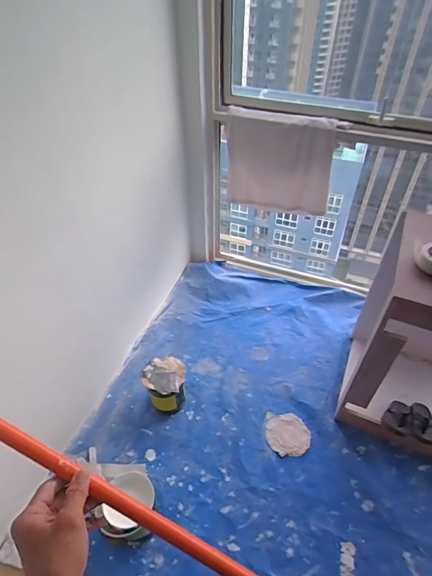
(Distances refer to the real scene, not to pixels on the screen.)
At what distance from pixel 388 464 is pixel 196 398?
0.841m

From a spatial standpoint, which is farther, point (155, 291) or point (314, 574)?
point (155, 291)

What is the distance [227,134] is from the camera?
5.878 ft

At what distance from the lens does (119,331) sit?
5.820 feet

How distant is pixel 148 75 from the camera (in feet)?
4.616

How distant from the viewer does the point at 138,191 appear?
169.1 cm

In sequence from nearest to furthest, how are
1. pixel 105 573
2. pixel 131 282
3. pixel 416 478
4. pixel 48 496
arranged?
pixel 48 496 < pixel 105 573 < pixel 416 478 < pixel 131 282

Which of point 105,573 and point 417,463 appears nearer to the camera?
point 105,573

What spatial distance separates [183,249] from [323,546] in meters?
1.544

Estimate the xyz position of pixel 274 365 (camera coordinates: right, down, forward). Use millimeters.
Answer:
(289, 383, 1810)

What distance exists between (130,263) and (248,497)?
114.5 centimetres

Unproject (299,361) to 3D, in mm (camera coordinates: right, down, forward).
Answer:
(418, 368, 1825)

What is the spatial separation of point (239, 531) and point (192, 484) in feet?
0.767

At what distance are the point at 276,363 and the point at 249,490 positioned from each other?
59.6 centimetres

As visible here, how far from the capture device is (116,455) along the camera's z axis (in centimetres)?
150.5

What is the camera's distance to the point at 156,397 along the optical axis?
1521 mm

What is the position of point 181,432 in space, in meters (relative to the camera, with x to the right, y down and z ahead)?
(-0.146, 0.617, 1.566)

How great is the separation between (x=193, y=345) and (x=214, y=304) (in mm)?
278

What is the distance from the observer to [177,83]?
1.599 metres

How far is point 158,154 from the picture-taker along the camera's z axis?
1683 millimetres

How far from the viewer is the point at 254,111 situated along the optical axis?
1.648 metres

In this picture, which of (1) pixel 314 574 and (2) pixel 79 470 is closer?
(2) pixel 79 470

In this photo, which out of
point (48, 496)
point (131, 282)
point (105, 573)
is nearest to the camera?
point (48, 496)
